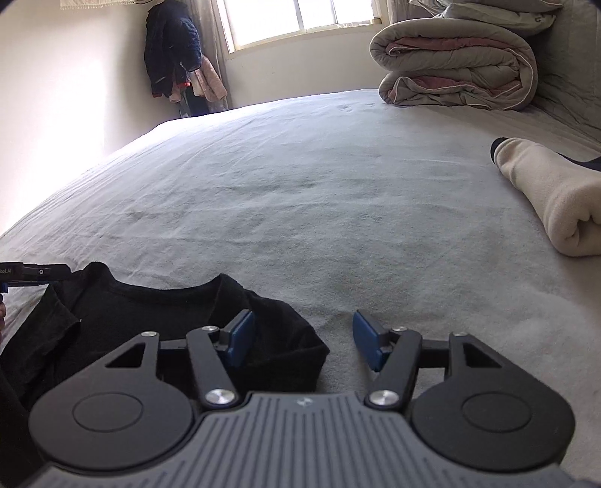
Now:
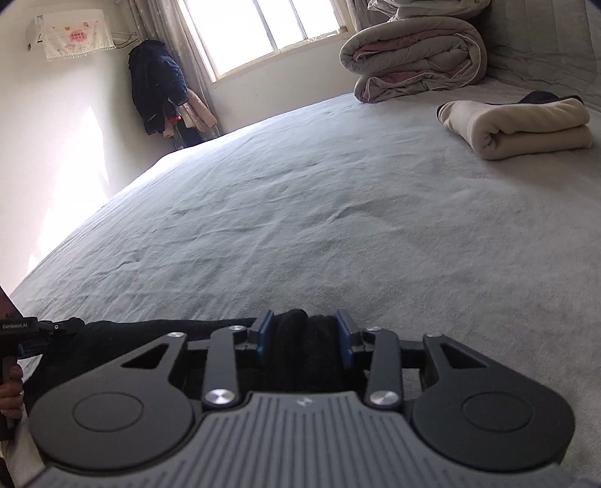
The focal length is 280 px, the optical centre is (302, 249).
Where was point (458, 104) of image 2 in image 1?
[529, 148]
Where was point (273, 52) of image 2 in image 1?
[298, 31]
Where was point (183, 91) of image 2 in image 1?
[196, 57]
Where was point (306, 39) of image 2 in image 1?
[336, 24]
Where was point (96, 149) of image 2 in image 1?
[96, 106]
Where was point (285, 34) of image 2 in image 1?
[313, 16]
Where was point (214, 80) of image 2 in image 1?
[232, 50]
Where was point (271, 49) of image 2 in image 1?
[297, 27]
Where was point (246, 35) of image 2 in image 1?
[274, 10]
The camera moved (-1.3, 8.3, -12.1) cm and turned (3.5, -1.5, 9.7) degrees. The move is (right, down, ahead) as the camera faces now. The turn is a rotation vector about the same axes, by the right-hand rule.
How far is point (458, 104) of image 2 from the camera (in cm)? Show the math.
Match in image 1: (529, 148)
Lens distortion: too large to triangulate
Depth ≈ 32.6 cm
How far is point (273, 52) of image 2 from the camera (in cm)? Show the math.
Match in image 1: (298, 31)
Lens distortion: too large to triangulate
Depth ≈ 208.8 cm
